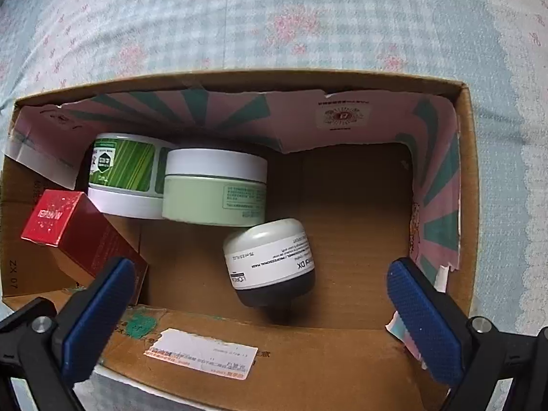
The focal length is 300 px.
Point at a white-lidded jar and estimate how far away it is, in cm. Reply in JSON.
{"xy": [271, 264], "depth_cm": 16.5}
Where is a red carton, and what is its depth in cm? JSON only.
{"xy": [65, 220], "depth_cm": 15.0}
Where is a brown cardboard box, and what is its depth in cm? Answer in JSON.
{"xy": [327, 363], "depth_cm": 14.8}
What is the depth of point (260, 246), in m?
0.17
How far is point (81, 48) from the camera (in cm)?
29.8
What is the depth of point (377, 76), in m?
0.12
